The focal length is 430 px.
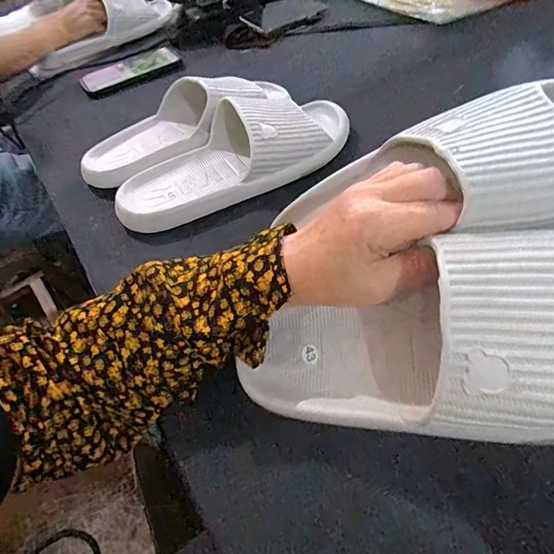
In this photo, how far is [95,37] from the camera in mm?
859

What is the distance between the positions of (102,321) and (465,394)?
238 mm

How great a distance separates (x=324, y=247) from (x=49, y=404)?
0.677 ft

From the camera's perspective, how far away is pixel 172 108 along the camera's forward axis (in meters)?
0.570

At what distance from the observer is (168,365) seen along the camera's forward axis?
30.0 cm

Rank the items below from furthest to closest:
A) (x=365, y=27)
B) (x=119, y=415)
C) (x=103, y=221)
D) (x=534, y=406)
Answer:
(x=103, y=221)
(x=365, y=27)
(x=119, y=415)
(x=534, y=406)

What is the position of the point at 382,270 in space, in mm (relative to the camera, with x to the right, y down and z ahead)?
(61, -4, 249)

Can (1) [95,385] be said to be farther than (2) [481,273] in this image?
Yes

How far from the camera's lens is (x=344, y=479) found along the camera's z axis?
1.505ft

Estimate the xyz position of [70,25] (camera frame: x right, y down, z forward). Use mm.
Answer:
(-392, -479, 798)

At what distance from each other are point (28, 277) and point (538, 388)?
1.029 m

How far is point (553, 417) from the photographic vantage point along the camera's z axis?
21.1 centimetres

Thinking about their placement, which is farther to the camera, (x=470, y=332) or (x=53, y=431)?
(x=53, y=431)

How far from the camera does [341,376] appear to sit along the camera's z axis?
0.934ft

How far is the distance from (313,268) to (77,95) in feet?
2.253

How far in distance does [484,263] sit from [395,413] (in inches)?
4.00

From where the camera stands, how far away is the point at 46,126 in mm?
799

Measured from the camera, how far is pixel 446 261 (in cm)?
22.1

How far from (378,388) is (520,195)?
139 millimetres

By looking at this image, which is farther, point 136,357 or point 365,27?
point 365,27

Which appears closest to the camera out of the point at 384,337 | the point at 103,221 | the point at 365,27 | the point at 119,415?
the point at 384,337

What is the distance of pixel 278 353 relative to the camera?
1.026ft

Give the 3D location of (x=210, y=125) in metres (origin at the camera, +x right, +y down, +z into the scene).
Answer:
(-0.080, -0.183, 0.510)
